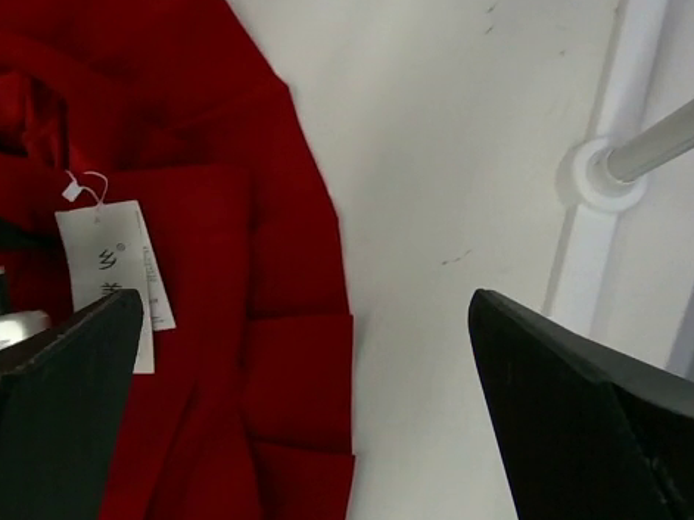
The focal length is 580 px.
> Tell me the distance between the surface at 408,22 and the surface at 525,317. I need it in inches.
Straight line: 15.2 inches.
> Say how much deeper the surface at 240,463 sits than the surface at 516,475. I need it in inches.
Estimated 9.7 inches.
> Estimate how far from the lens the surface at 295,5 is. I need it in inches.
Roughly 17.5 inches.
